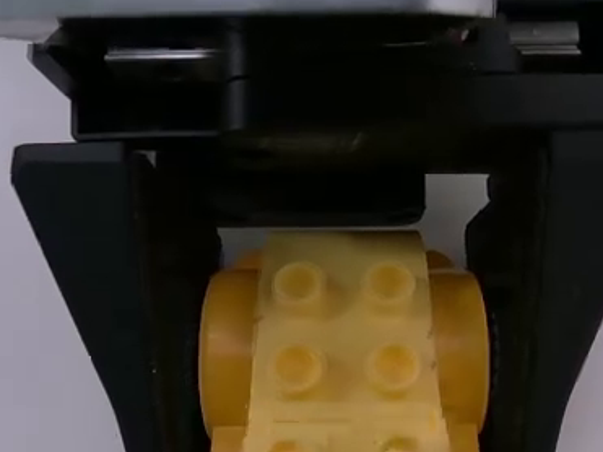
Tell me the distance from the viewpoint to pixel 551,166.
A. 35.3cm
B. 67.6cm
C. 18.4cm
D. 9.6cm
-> D.
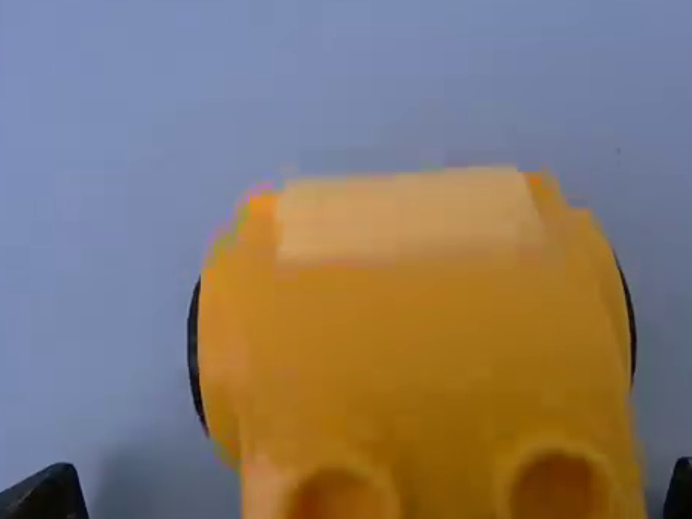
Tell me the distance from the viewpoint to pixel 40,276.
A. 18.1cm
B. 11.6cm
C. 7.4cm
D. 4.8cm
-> B.
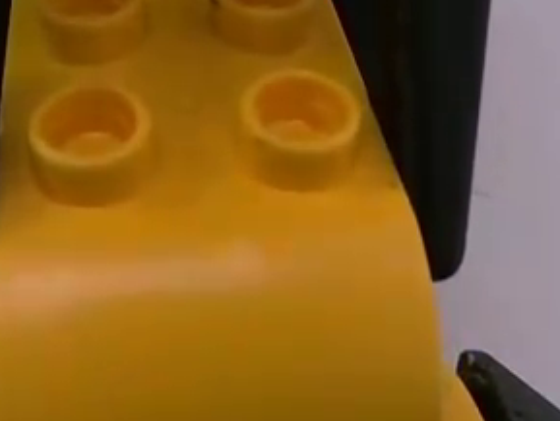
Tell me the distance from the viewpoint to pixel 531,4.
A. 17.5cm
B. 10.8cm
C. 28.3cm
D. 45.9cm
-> A.
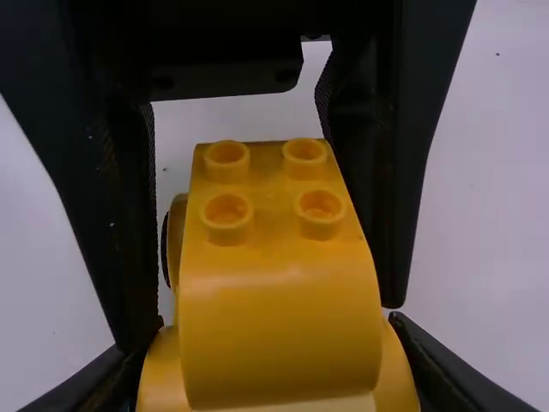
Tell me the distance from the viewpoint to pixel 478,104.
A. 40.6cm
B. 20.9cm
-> B.
